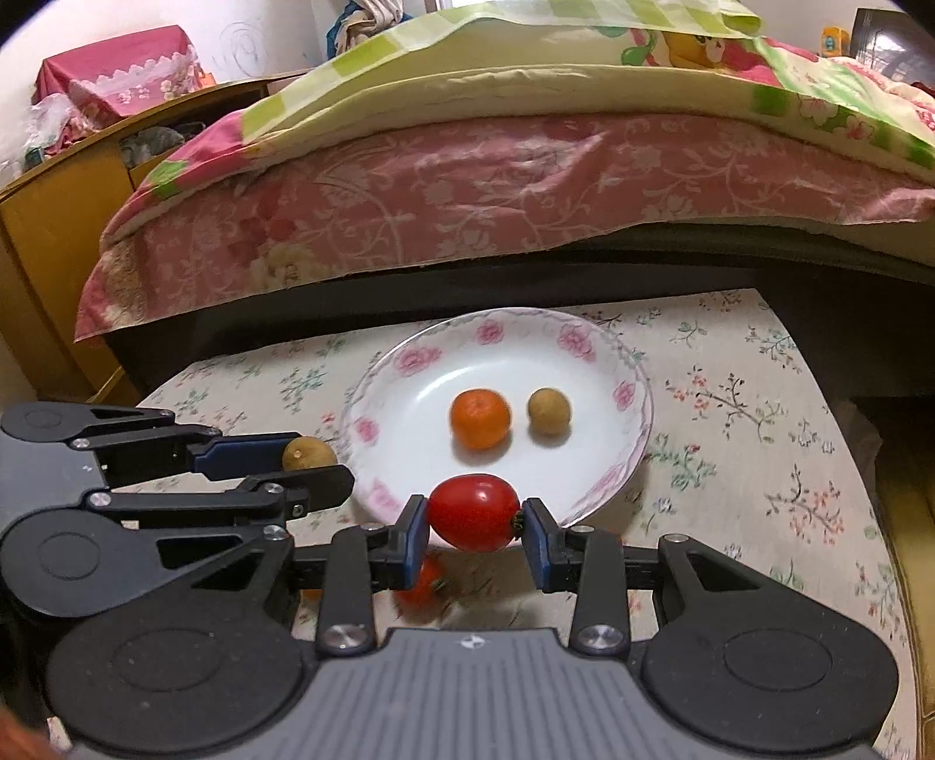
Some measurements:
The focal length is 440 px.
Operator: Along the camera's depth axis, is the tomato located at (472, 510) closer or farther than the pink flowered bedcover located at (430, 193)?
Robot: closer
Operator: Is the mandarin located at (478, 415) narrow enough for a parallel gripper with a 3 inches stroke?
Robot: yes
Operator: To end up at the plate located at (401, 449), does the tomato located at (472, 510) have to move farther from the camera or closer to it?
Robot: farther
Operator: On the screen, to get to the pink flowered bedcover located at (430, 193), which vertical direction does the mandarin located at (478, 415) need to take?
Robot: up
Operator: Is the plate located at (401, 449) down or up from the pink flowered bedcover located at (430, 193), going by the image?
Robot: down
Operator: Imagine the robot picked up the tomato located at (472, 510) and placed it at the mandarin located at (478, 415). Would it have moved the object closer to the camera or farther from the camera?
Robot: farther
